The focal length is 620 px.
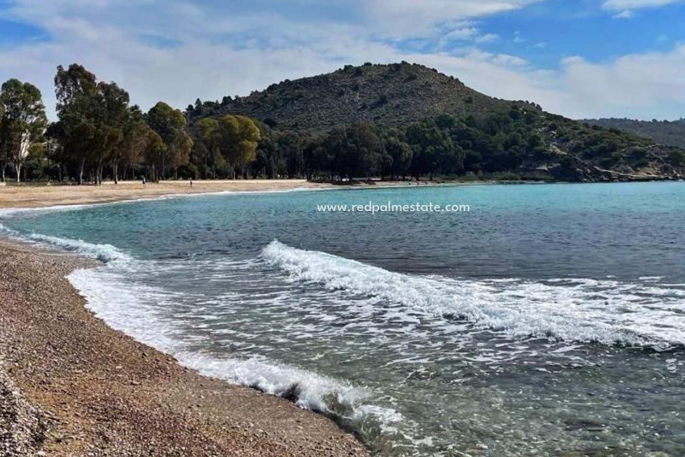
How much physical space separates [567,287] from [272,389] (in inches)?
377

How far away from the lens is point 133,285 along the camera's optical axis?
17051 mm

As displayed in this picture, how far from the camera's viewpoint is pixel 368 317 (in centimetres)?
1287

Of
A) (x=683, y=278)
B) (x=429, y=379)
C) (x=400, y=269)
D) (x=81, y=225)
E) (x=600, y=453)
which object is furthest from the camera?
(x=81, y=225)

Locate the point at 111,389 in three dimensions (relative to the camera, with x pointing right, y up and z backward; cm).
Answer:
(-283, -198, -793)

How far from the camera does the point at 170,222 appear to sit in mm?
40083

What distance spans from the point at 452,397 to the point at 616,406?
2006 millimetres

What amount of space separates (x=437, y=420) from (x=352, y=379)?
191cm

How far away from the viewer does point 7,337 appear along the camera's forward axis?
33.1 ft

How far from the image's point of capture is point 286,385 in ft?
27.7

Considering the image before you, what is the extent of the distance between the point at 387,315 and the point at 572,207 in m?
44.0

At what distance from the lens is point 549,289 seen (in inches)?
590

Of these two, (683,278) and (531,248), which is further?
(531,248)

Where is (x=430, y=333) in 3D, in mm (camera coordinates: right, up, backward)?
(1632, -1934, -11378)

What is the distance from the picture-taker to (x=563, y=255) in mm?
21396

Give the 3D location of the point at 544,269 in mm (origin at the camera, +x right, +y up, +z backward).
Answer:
(6147, -1246, -18318)

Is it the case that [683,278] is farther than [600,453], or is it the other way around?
[683,278]

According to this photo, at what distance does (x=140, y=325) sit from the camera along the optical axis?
12341mm

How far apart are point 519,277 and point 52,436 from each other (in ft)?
43.8

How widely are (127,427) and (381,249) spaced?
19.0 m

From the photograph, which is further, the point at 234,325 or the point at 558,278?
the point at 558,278

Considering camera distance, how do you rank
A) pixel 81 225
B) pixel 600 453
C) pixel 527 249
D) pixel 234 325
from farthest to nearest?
1. pixel 81 225
2. pixel 527 249
3. pixel 234 325
4. pixel 600 453

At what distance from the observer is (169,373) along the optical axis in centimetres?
900
